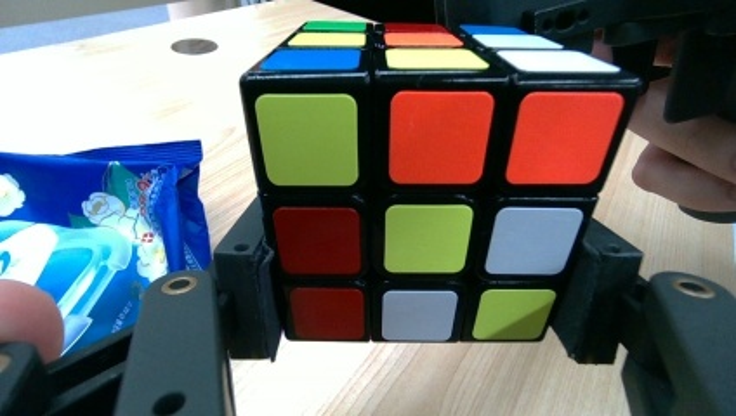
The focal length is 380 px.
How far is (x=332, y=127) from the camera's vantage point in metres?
0.062

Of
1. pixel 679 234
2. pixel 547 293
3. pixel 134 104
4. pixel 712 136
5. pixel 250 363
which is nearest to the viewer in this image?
pixel 547 293

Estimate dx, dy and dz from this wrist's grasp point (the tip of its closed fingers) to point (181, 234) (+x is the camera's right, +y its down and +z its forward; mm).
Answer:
(-95, 10, 60)

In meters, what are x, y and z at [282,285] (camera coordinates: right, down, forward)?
(-0.018, 0.017, 0.081)

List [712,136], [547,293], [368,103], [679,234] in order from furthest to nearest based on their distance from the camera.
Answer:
1. [679,234]
2. [712,136]
3. [547,293]
4. [368,103]

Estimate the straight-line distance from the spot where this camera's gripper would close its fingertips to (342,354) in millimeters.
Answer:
93

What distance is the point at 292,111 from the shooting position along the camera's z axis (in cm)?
6.1

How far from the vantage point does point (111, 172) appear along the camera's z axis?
17.9 cm

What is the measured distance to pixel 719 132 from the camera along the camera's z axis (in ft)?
0.415

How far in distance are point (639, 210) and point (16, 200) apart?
389mm

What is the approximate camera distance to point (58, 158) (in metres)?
0.183

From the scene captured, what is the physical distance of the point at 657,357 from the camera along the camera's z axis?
0.065 m

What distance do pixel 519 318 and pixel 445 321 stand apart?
17mm

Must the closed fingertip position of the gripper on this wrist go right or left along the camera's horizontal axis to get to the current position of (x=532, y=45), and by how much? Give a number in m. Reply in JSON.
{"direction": "right", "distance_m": 0.023}

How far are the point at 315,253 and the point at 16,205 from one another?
0.633ft

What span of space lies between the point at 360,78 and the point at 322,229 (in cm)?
3.0

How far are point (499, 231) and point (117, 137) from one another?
11.76 inches

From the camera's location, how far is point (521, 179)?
67mm

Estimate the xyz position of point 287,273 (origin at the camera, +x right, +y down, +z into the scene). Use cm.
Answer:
(-1.7, 1.4, 8.0)

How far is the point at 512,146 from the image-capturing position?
64mm

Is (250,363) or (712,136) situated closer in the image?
(712,136)

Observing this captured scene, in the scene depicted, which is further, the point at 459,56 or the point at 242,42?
the point at 242,42

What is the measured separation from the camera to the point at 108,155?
19.5 centimetres

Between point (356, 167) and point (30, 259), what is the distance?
147 mm

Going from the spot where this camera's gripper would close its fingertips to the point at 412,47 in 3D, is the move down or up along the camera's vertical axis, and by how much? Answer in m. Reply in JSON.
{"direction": "up", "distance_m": 0.034}

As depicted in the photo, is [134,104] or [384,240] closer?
[384,240]

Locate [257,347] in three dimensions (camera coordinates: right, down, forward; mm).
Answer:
(-22, 29, 77)
